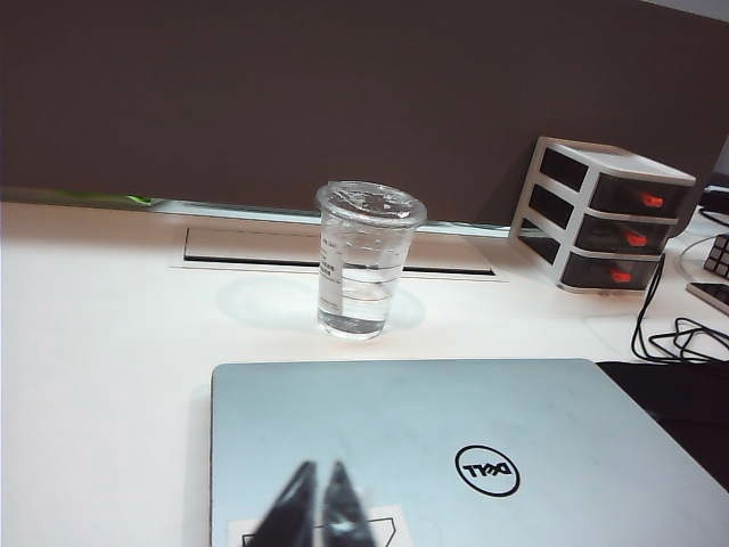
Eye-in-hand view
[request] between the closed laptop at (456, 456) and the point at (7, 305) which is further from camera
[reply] The point at (7, 305).
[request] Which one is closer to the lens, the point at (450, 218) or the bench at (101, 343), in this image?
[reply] The bench at (101, 343).
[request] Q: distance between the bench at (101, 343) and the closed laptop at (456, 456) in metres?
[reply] 0.273 m.
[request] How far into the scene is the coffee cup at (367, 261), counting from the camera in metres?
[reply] 0.421 m.
